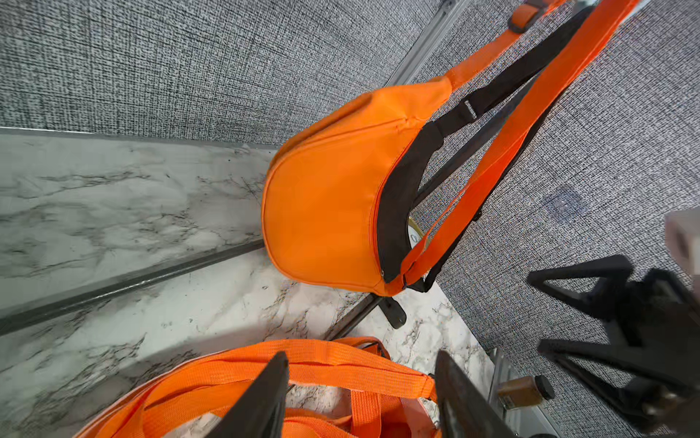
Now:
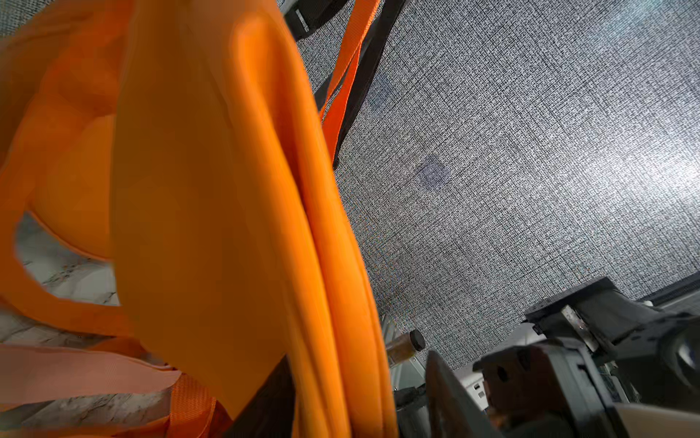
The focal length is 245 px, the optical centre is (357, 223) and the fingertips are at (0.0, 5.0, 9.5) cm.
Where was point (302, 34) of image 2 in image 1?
[469, 120]
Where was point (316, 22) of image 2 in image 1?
[485, 110]
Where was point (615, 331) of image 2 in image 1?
out of view
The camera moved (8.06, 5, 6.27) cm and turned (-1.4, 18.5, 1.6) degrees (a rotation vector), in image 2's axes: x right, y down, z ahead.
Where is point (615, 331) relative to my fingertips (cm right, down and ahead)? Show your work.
Match in image 1: out of view, so can't triangulate
Estimated depth: about 16.4 cm
Right of the camera: about 17.4 cm
Down from the camera: about 6.8 cm
From the fingertips = (right, down, depth) - fingertips = (17.4, 6.8, 16.4) - (0.0, 5.0, 9.5) = (17.4, 1.8, 6.9) cm
Is that point where the fingertips would close? no
